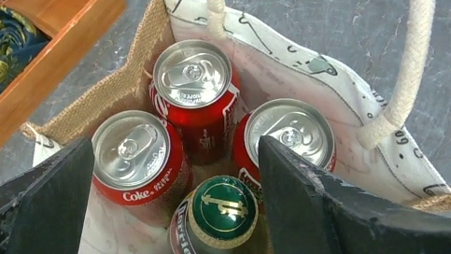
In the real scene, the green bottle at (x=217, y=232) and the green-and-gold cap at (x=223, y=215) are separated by 0.3in, point to point.
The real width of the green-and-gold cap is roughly 1.0in.
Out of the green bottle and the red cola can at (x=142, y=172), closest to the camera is the green bottle.
